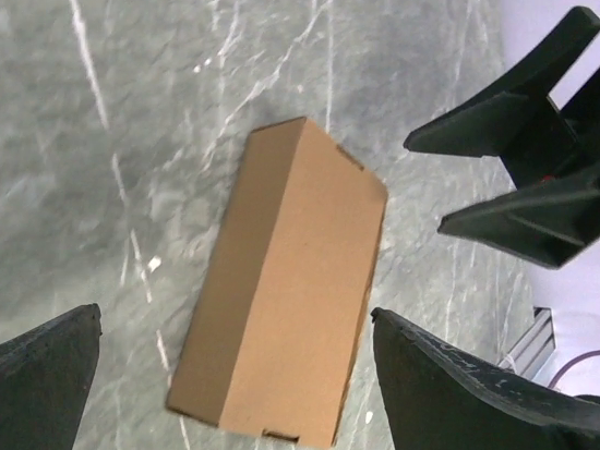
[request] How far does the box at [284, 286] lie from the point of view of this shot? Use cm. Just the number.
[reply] 26.0
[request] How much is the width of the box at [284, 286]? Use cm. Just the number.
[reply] 10.7
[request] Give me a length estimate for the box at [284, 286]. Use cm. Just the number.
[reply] 17.9
